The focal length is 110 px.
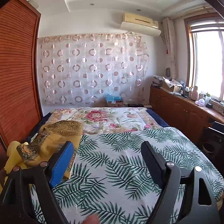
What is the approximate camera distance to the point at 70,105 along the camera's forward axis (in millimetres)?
1868

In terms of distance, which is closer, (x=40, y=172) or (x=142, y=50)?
(x=40, y=172)

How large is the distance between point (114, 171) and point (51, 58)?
1925 mm

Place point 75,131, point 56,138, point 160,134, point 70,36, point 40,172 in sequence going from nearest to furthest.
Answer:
point 40,172
point 56,138
point 75,131
point 160,134
point 70,36

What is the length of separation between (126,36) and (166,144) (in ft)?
6.31

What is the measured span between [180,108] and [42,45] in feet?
8.11

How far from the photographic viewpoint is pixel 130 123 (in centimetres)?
106.2

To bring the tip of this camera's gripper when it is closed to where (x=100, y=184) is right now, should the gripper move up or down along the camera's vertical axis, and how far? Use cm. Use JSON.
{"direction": "down", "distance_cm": 15.0}

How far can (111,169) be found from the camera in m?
0.28

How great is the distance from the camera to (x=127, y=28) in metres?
1.46

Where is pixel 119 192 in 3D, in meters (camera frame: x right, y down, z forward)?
(0.021, 0.201, 0.209)

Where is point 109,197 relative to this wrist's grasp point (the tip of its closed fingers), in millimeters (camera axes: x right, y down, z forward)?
(3, 166, 67)

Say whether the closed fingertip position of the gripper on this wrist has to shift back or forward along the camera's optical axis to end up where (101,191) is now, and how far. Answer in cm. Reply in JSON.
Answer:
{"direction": "forward", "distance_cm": 8.1}

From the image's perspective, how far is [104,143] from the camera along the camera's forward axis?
1.289 feet

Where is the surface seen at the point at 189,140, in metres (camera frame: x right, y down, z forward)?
(0.364, 0.129, 0.388)

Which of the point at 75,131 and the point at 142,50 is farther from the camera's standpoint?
the point at 142,50

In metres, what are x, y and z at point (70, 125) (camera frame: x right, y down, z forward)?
(-0.170, 0.056, 0.415)

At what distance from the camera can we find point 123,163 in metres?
0.30

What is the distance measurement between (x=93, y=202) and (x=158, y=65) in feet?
7.50

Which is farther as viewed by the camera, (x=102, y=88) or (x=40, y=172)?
(x=102, y=88)

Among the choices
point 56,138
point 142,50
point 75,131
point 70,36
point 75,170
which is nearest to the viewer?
point 75,170

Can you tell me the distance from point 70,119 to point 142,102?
5.066ft

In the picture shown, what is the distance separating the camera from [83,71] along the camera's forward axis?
67.09 inches

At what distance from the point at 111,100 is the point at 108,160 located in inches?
62.08

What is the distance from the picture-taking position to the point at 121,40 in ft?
5.26

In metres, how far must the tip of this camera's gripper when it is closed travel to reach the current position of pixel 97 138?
0.30

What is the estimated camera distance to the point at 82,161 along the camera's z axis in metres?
0.30
